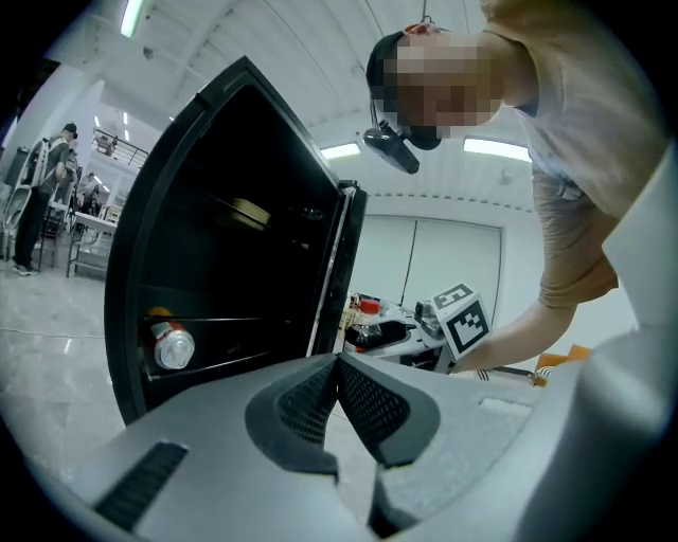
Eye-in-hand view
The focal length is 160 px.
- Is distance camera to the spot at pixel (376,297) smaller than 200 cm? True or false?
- False
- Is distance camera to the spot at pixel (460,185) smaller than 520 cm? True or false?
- True
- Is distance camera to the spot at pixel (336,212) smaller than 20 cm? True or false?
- False
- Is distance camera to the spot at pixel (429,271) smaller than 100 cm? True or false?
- False
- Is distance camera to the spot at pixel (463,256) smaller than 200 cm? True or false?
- False
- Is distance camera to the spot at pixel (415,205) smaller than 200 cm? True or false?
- False
